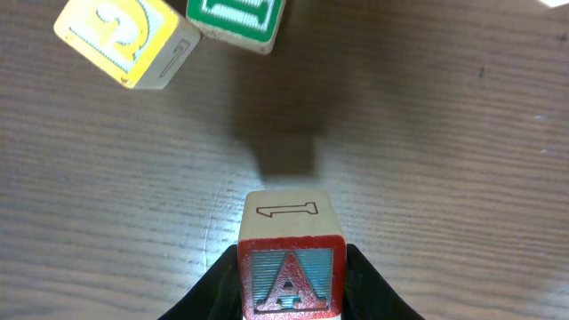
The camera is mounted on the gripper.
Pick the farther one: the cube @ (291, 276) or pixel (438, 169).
Pixel (438, 169) is further.
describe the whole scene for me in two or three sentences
a black gripper at the bottom of the view is holding a wooden block with a red face marked with a letter a. beyond it, a block with a yellow face and another with a green face sit near the top left on a dark, speckled wood-look surface. a bit of something pale is just visible in the top right corner.
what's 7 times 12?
it's 84
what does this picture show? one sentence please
a gripper holds a lettered wooden block above a dark wood-look surface, with a couple of other colourful blocks nearby.
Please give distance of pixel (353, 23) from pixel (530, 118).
Roughly 9.8 centimeters in a straight line.
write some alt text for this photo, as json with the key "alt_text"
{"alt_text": "view from a gripper holding a wooden toy block over a dark wood-look surface with other coloured blocks near the top"}
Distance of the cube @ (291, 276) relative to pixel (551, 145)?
Roughly 15.0 centimeters in a straight line.
